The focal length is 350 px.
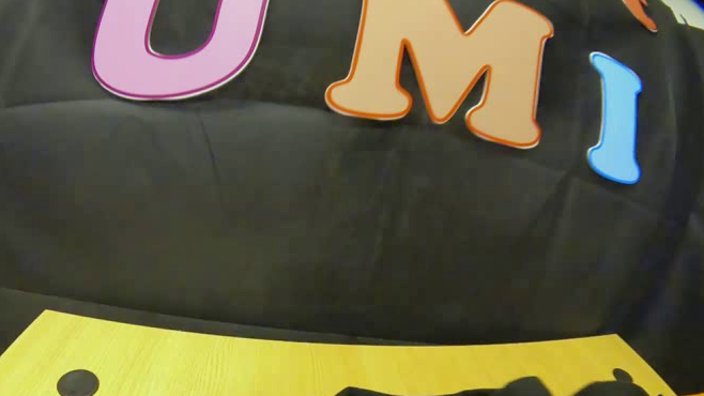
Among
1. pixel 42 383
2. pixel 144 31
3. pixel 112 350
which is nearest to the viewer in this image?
pixel 42 383

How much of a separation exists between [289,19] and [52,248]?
1.708 feet

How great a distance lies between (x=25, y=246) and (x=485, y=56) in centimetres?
78.0

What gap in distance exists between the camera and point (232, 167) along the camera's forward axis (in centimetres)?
42.4

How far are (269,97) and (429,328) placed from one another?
1.506 feet

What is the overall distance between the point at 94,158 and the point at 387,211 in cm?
43.0

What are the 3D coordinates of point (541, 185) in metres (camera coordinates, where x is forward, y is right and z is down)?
(0.481, 0.301, -0.037)

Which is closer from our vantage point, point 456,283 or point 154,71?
point 154,71

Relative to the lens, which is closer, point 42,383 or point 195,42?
point 42,383

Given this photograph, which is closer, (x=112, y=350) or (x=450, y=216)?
(x=112, y=350)

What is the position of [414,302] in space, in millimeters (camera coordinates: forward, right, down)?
(495, 100, 179)

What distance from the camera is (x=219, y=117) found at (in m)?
0.41

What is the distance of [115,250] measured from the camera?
1.324 ft

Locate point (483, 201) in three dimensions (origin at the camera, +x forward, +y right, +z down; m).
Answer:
(0.473, 0.192, -0.001)

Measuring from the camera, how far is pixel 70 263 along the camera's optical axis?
384 mm

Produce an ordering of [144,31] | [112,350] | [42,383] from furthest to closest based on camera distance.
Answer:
[144,31]
[112,350]
[42,383]

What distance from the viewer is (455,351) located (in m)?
0.44

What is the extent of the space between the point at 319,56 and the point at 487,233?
36.7 centimetres

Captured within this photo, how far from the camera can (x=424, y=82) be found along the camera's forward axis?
0.43 metres

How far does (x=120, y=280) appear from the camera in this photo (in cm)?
41.1

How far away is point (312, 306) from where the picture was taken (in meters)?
0.48

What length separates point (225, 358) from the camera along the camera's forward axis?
0.35 meters

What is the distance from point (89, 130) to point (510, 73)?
0.61 meters
